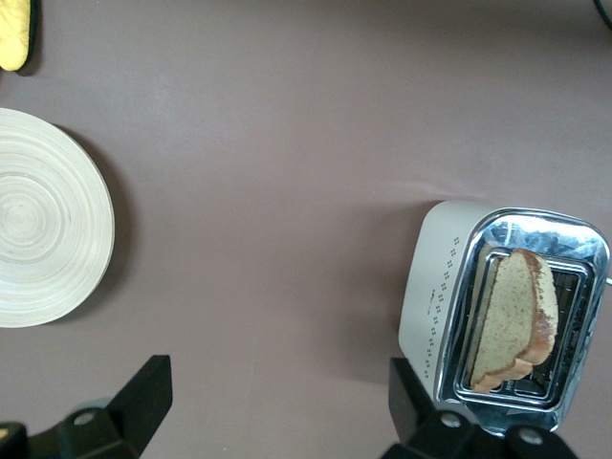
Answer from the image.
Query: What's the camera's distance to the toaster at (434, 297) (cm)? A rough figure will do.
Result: around 44 cm
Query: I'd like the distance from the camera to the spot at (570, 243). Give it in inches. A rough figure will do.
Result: around 15 in
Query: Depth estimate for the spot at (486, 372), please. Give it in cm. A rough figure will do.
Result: around 37 cm
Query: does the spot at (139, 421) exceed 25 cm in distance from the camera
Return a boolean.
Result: false
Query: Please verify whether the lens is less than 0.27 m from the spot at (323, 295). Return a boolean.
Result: false
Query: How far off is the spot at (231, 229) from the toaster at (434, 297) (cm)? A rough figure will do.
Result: around 29 cm
